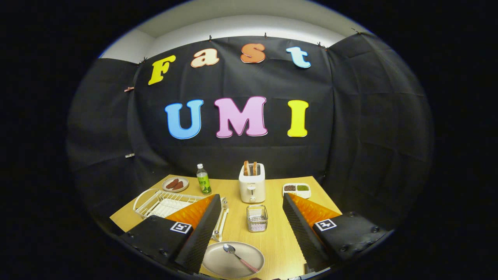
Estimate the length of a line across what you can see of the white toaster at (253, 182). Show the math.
Actual size ≈ 11.1 cm
Endpoints: (239, 183), (264, 182)
Size in the image = √((264 − 239)² + (183 − 182)²) = 25 px
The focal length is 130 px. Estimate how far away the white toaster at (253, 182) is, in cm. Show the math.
Distance = focal length × actual size / size in the image = 130 × 11.1 / 25 = 57.7 cm
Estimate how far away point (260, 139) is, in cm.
86.0
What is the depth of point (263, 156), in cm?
88.2
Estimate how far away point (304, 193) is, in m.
0.586
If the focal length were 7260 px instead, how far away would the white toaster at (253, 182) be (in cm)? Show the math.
Distance = focal length × actual size / size in the image = 7260 × 11.1 / 25 = 3223.4 cm
